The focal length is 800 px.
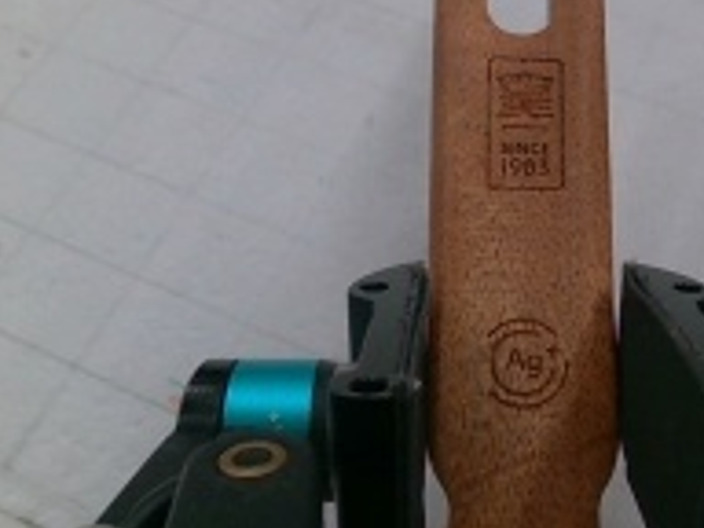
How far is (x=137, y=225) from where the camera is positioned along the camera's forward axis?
158 mm

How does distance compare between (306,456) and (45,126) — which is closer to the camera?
(306,456)

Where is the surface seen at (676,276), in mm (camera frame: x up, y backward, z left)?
(-2, -94, -40)

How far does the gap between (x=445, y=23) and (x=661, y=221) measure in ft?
0.237

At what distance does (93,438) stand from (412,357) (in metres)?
0.081

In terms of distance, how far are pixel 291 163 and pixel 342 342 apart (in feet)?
0.133

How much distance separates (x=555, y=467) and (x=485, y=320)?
18 mm

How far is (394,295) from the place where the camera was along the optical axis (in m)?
0.091

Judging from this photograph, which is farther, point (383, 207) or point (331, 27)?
point (331, 27)

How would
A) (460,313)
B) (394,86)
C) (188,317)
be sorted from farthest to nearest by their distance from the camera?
(394,86), (188,317), (460,313)

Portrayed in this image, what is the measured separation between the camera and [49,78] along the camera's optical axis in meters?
0.177

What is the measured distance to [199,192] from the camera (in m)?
0.160

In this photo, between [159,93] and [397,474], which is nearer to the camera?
[397,474]

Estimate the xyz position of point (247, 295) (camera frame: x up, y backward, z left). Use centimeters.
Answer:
(-0.6, -14.9, 1.9)

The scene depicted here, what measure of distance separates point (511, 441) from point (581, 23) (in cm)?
5.3

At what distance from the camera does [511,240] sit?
90mm

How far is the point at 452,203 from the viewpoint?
0.092 m

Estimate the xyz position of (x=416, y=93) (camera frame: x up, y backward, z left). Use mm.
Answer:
(36, -168, -14)

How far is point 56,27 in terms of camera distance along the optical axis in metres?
0.184

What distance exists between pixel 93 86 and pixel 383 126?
6.2 centimetres

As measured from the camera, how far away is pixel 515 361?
0.283 ft

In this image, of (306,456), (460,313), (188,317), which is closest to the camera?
(306,456)

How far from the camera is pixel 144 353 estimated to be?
0.477 feet
